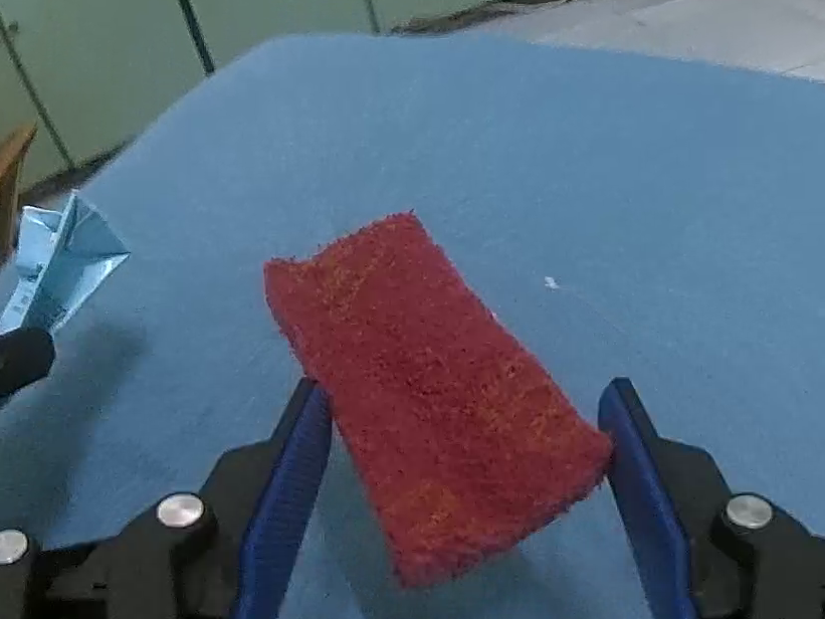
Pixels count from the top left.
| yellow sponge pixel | No yellow sponge in this image. |
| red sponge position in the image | 435,390 |
